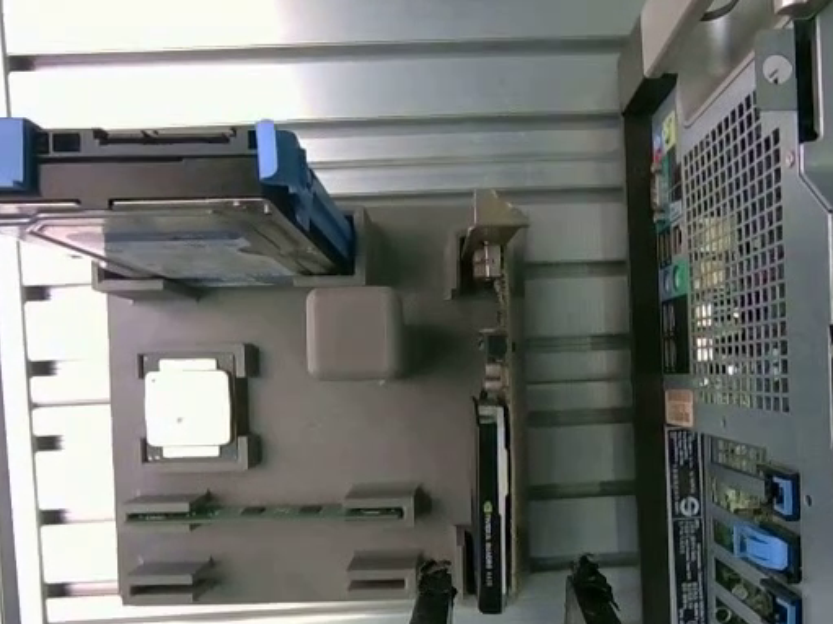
<question>If the photo were cut along a vertical line running between the square processor chip @ <191, 406> and the gpu, which piece would hold the gpu, the left or right one?</question>
<answer>Right</answer>
<question>For the shortest reach from an image edge to the silver hard drive, should the arm enter from the right or left edge?</question>
<answer>Left</answer>
<question>With x increasing toward the image's left edge, which of the gpu or the square processor chip @ <191, 406> has the smaller x?</question>
<answer>The gpu</answer>
